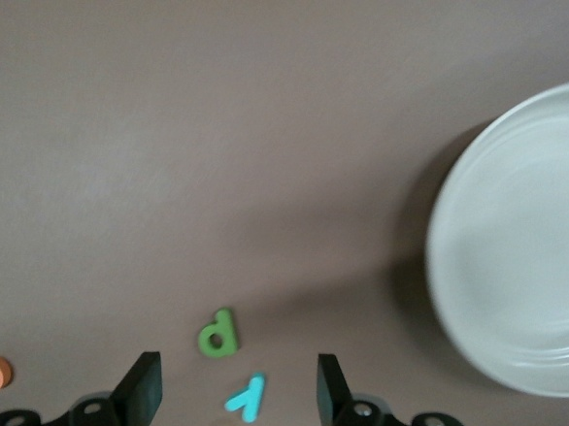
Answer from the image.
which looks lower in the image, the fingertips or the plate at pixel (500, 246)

the fingertips

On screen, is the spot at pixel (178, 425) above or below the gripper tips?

below

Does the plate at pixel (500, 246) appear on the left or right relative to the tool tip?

right

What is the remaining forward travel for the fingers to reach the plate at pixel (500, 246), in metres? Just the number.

0.091

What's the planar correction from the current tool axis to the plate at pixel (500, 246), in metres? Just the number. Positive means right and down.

0.169, -0.041

